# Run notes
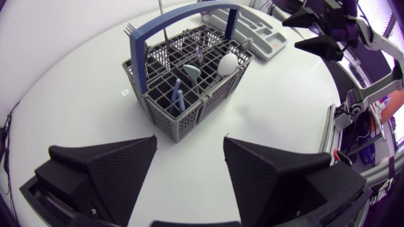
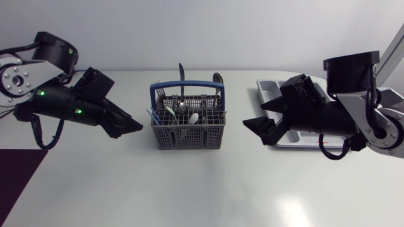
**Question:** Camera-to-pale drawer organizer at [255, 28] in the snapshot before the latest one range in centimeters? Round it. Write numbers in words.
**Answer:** Fifty-two centimetres.

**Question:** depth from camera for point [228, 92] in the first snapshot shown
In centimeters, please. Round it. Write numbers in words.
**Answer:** Thirty-two centimetres.

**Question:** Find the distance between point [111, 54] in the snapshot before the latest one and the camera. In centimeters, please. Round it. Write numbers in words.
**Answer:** Forty centimetres.

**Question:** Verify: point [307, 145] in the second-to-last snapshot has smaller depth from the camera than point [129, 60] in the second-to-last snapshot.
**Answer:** No.

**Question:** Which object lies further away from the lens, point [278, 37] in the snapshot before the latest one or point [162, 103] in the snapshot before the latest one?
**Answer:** Point [278, 37] in the snapshot before the latest one.

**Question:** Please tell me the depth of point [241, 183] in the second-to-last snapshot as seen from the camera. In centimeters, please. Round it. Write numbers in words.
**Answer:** Seven centimetres.

